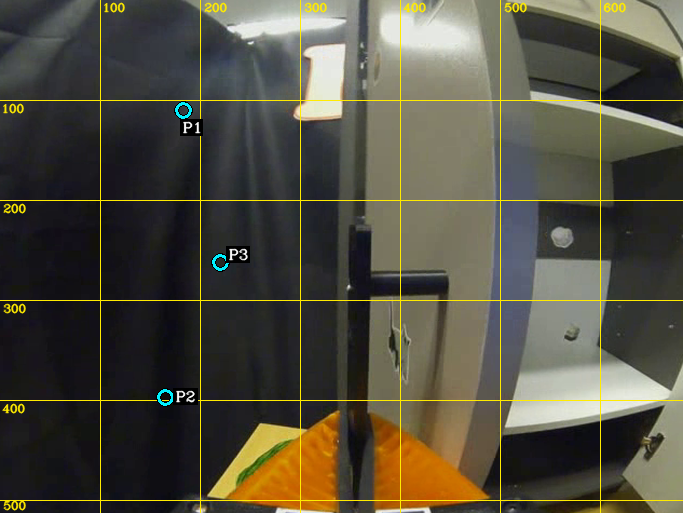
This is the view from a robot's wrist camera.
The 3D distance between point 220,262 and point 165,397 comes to 168 mm.
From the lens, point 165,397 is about 287 mm away.
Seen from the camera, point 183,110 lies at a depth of 285 mm.
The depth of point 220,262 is 329 mm.
